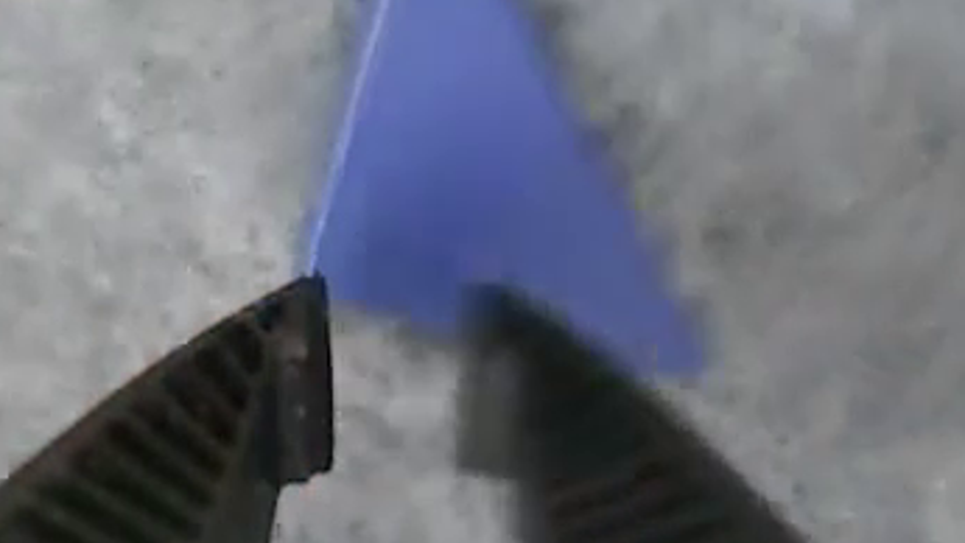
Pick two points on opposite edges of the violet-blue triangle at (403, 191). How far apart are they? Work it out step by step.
Physical size ≈ 3.0 cm
Opposite edges: (310, 241), (567, 104)
Size in pixels = √((567 - 310)² + (241 - 104)²) = 291 px
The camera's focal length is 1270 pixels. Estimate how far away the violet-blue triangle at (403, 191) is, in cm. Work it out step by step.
Distance = focal length · physical size / size in pixels = 1270 · 3.0 / 291 = 13.1 cm
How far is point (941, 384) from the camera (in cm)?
14.9
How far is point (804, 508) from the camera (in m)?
0.157
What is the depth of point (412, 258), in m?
0.134
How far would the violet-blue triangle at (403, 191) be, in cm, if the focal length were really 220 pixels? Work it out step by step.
Distance = focal length · physical size / size in pixels = 220 · 3.0 / 291 = 2.3 cm
